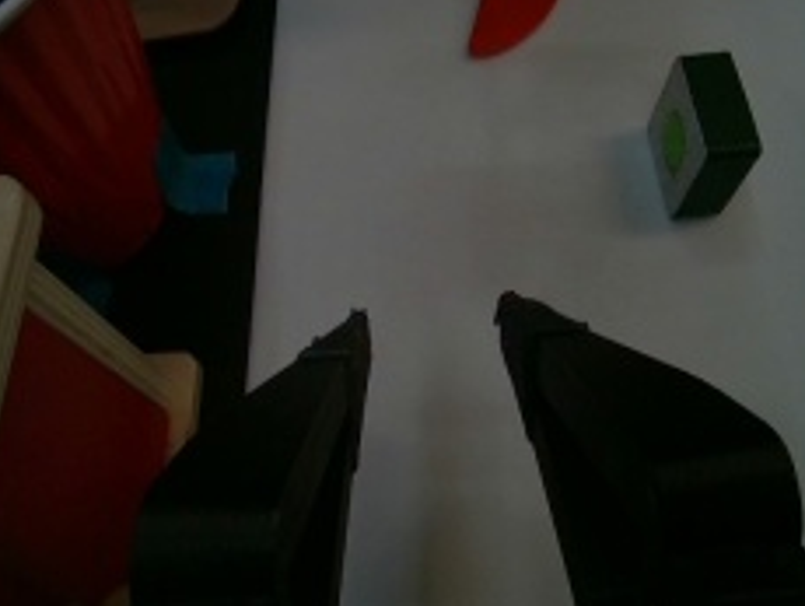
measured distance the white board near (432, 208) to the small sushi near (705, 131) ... 9.9 cm
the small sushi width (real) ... 3.4 cm
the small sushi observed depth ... 17.9 cm
